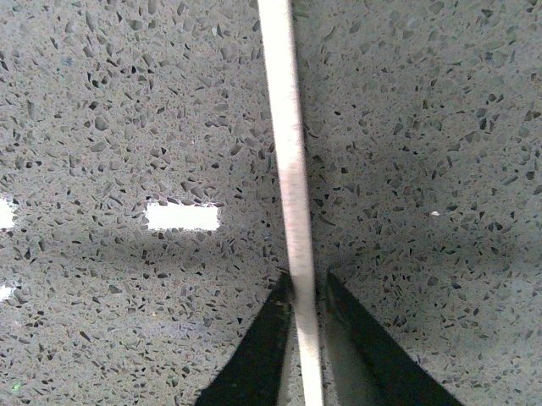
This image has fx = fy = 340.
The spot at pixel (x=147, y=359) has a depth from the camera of 4.4 inches.
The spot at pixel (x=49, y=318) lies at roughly 4.3 inches from the camera.
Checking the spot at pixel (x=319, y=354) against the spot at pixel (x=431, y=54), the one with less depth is the spot at pixel (x=431, y=54).
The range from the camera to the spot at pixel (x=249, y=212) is 3.8 inches.
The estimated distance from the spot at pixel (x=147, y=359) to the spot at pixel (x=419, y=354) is 3.5 inches.
